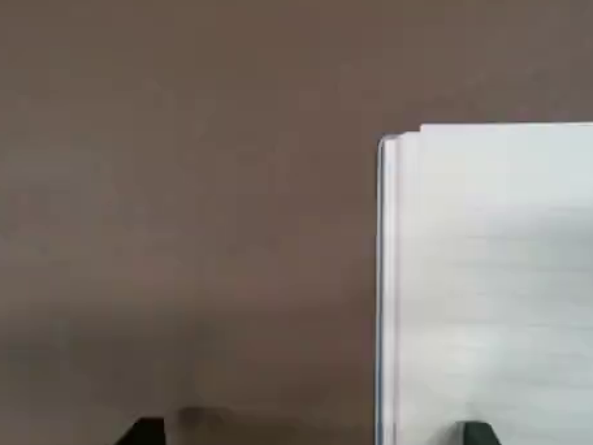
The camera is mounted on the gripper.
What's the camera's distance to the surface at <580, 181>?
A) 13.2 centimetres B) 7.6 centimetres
A) 13.2 centimetres
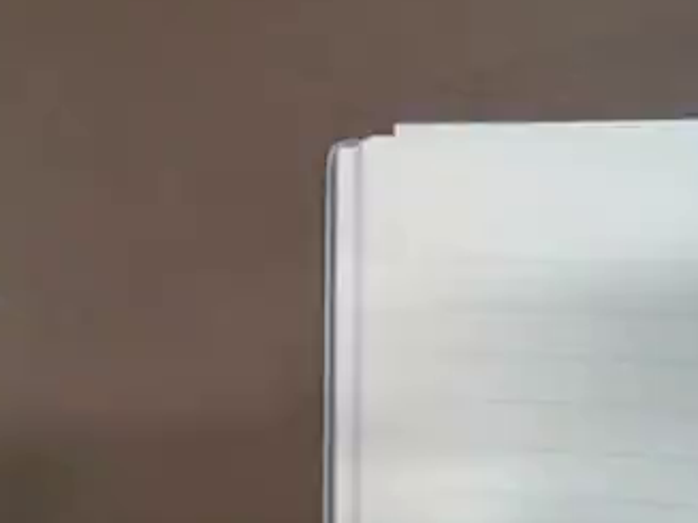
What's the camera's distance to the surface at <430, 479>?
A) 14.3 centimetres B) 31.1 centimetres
A) 14.3 centimetres
